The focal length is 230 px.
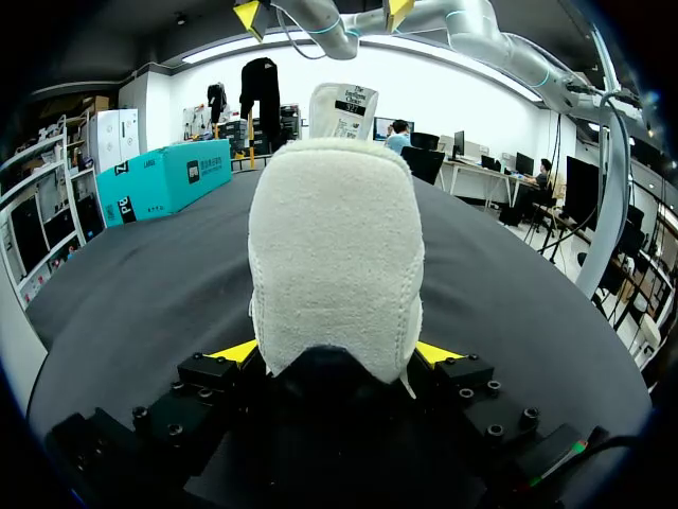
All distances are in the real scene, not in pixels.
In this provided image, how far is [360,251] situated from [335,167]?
0.081 feet

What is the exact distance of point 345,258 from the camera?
2.44 inches

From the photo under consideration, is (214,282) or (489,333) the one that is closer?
(489,333)

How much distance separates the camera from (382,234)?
0.062 m

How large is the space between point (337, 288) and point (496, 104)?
4.645 m

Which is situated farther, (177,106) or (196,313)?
(177,106)

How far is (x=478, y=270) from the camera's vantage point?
0.214 m

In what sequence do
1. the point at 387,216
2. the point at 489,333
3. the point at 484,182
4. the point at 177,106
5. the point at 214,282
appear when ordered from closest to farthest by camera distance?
the point at 387,216 < the point at 489,333 < the point at 214,282 < the point at 177,106 < the point at 484,182

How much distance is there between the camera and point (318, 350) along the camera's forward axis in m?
0.065

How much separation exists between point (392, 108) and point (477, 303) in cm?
341.2

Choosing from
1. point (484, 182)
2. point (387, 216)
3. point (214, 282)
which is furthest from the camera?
point (484, 182)

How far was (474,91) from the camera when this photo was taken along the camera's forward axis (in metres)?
2.411

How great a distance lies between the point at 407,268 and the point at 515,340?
5.89 inches

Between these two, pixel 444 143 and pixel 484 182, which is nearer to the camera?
pixel 444 143

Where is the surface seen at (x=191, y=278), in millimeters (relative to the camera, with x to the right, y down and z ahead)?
(-151, 19, 196)

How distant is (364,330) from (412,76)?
377.2 cm

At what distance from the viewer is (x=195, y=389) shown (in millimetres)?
55

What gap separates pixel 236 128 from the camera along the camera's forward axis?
2288mm

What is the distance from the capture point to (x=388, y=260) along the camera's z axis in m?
0.063

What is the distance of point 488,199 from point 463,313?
4.465m

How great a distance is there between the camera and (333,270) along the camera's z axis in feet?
0.205

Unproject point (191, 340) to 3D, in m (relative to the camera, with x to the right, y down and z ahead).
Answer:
(-0.106, 0.059, 0.130)

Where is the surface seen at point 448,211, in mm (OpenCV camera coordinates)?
(222, -96, 399)
